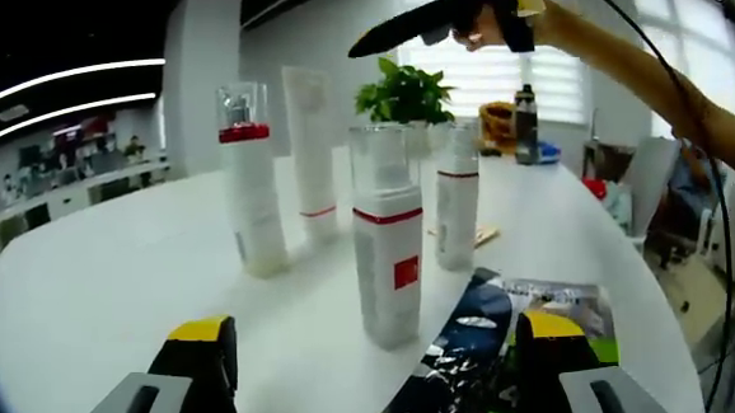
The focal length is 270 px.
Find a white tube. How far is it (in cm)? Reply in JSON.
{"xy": [309, 160], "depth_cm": 26.3}
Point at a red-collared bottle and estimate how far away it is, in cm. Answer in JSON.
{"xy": [249, 186], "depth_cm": 19.7}
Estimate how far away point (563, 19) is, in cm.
17.4
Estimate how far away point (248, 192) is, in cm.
19.8
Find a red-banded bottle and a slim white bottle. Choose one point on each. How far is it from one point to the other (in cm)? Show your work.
Red-banded bottle: pixel (388, 243), depth ≈ 12.0 cm
Slim white bottle: pixel (459, 198), depth ≈ 20.0 cm
Offset in the image plane ≈ 6.4 cm
Depth offset = 20.0 - 12.0 = 8.0 cm
Straight-line distance = √(offset in the image plane² + depth offset²) = √(6.4² + 8.0²) = 10.2 cm
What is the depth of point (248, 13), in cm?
292.7
